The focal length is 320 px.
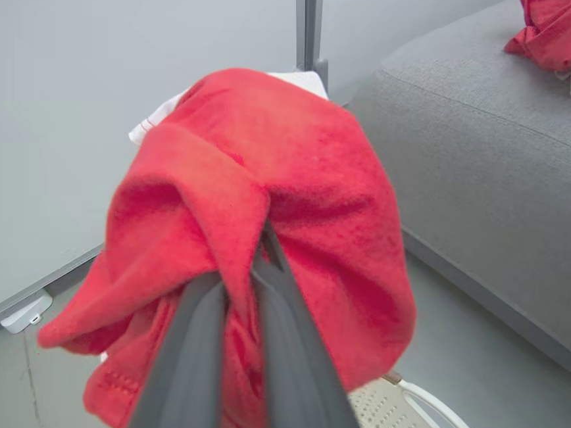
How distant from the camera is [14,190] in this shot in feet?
1.504

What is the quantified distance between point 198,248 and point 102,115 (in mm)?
523

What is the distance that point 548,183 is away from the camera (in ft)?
1.186

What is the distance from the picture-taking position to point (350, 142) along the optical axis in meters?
0.096

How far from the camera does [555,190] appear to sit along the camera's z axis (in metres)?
0.358

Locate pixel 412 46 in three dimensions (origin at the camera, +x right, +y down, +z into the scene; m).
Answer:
(0.204, -0.271, 0.526)

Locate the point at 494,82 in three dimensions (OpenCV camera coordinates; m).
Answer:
(0.257, -0.163, 0.411)

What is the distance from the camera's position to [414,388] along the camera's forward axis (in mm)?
356

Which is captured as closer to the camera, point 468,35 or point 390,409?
point 390,409

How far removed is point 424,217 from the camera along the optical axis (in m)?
0.508

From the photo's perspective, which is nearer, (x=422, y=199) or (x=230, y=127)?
(x=230, y=127)

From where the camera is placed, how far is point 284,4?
23.95 inches

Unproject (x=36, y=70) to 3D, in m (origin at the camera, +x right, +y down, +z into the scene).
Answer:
(-0.342, -0.199, 0.394)

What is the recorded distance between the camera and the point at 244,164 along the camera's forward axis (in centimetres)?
8.9

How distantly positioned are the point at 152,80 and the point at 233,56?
6.65 inches

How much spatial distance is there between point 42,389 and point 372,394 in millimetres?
535

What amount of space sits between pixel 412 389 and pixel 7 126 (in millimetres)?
614

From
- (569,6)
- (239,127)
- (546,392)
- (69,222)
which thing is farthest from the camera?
(69,222)

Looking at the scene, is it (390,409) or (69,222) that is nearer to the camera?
(390,409)

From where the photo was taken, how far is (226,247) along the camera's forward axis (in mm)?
75

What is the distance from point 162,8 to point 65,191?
0.345 meters

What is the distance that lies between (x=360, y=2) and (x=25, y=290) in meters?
0.944

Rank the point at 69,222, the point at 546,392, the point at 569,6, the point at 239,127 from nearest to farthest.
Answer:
1. the point at 239,127
2. the point at 569,6
3. the point at 546,392
4. the point at 69,222
